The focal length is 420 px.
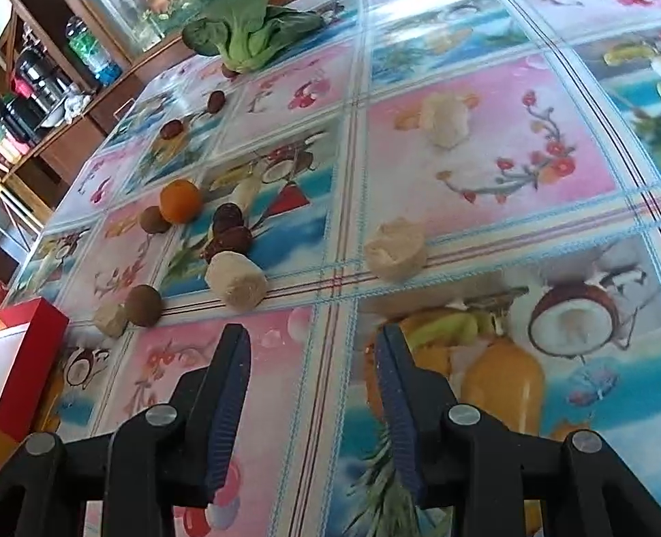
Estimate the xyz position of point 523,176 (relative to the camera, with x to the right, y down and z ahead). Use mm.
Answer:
(88, -40, 173)

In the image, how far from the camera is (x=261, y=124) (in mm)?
331

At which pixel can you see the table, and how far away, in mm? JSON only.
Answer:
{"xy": [658, 311], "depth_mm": 110}

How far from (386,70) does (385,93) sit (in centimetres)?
3.6

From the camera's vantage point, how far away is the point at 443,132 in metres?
0.214

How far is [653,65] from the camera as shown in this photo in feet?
0.539

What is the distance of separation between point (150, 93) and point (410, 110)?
0.550 m

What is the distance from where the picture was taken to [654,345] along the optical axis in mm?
105

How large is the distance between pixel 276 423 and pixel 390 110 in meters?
0.196

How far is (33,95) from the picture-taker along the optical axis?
1361 millimetres

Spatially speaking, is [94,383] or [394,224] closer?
[394,224]

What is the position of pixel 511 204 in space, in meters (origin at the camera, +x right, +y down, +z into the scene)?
(0.078, -0.026, 0.168)

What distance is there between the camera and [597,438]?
0.068m

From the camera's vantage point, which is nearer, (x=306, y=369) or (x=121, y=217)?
(x=306, y=369)

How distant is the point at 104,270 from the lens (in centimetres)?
31.6

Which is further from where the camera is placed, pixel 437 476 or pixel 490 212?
pixel 490 212

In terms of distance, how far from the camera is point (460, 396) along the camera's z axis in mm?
132

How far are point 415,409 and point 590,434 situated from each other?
1.52 inches
